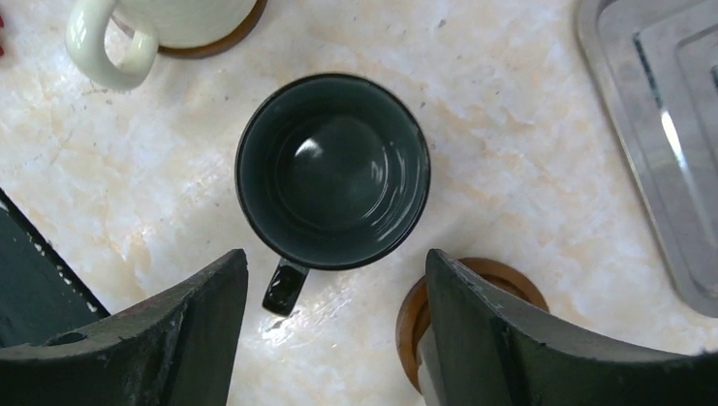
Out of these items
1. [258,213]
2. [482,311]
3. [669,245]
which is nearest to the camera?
[482,311]

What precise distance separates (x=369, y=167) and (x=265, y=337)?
14.0 centimetres

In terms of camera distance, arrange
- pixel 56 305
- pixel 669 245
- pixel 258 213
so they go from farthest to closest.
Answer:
pixel 669 245 → pixel 56 305 → pixel 258 213

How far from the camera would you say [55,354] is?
0.059 m

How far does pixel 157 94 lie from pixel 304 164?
0.109 metres

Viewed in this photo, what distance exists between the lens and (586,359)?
0.184ft

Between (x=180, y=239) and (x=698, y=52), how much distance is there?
1.261 feet

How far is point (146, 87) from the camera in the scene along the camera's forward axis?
0.273 meters

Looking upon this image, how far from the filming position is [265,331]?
0.292 m

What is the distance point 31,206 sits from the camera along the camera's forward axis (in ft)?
0.897

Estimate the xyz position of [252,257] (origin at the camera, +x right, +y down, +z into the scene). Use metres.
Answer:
(-0.074, 0.037, 0.288)

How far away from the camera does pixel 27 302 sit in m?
0.276

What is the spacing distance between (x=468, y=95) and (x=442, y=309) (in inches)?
7.90

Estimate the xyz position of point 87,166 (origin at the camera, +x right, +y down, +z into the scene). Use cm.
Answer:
(-18.2, -2.5, 27.4)

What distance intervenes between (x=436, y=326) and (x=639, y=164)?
24.4 cm

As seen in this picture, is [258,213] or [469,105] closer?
[258,213]

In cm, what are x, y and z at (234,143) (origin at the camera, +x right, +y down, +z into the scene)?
(-8.4, -4.0, 28.0)

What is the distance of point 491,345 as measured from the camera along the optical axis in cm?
8.5

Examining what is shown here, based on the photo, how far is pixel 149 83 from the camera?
0.273m

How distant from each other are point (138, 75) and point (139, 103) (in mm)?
40

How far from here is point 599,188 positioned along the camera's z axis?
11.86 inches

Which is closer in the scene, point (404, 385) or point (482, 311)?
point (482, 311)

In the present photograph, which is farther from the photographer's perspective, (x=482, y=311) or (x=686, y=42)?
(x=686, y=42)
